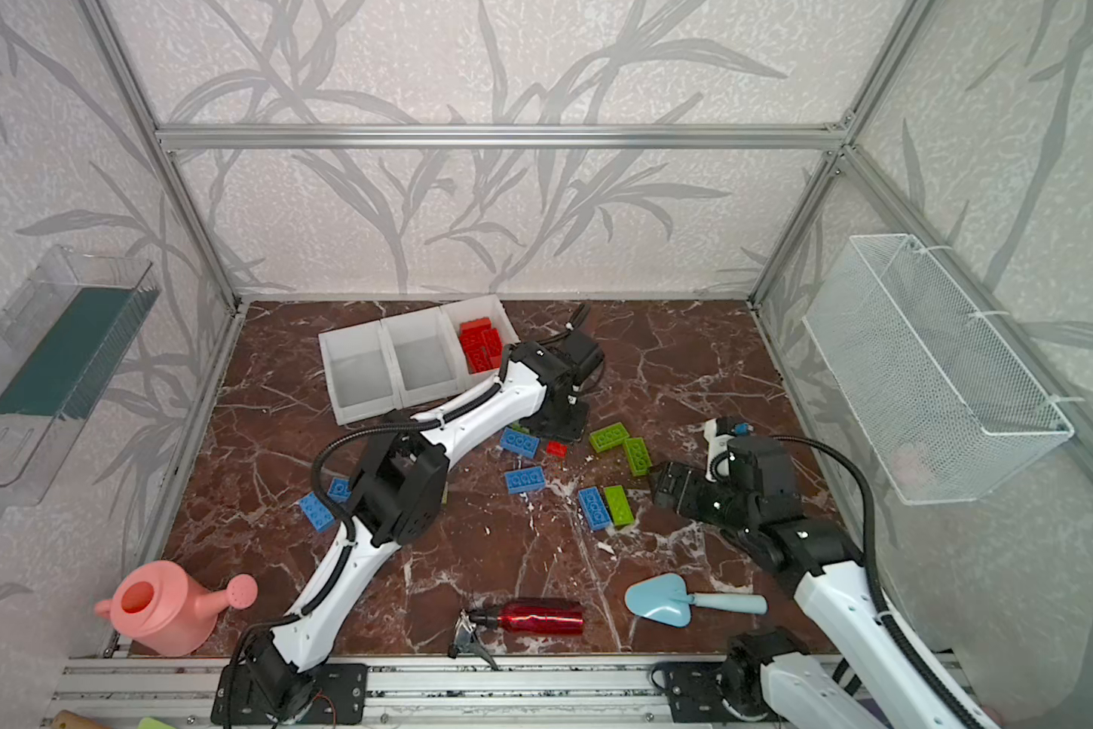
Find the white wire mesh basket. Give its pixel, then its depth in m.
(926, 408), 0.802 m
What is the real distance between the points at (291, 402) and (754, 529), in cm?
80.3
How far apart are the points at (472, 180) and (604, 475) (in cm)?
59.2
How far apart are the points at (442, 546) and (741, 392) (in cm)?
64.3
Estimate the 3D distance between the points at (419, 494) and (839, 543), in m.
0.429
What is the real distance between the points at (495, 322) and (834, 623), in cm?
75.8
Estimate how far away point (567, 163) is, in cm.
102.9
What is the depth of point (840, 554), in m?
0.552
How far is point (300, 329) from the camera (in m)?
1.184
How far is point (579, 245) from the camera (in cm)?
117.9
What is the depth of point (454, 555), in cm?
87.4
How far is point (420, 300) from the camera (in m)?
1.238
